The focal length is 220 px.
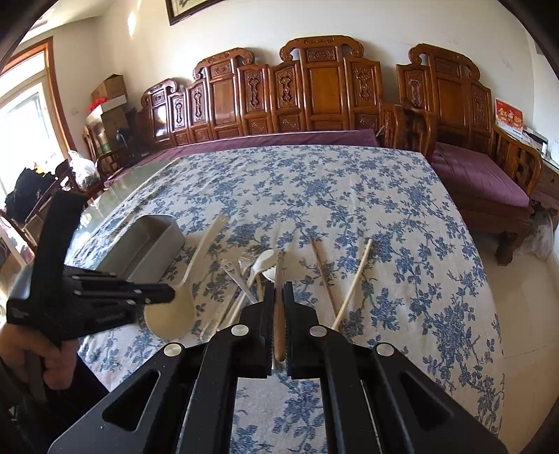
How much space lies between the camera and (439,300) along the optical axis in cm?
21.7

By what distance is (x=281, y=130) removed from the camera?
4.182 feet

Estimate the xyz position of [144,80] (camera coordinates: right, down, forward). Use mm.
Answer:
(-1272, -1471, 1338)

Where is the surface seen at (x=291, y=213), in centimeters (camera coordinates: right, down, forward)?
(2.5, -4.1, 40.2)

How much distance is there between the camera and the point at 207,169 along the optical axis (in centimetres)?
65.6

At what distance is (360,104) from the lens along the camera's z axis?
102.8 cm

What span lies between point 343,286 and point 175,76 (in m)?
1.970

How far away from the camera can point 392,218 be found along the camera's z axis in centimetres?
35.0

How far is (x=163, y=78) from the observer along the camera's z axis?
130.8 centimetres

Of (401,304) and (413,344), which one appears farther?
(401,304)

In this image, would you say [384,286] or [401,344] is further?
[384,286]

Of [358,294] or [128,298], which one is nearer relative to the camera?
[128,298]

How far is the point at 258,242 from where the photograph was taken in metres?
0.357

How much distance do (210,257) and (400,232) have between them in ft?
1.057

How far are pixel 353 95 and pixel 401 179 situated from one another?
35.65 inches

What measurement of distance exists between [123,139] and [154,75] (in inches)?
26.02

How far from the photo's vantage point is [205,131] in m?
1.444
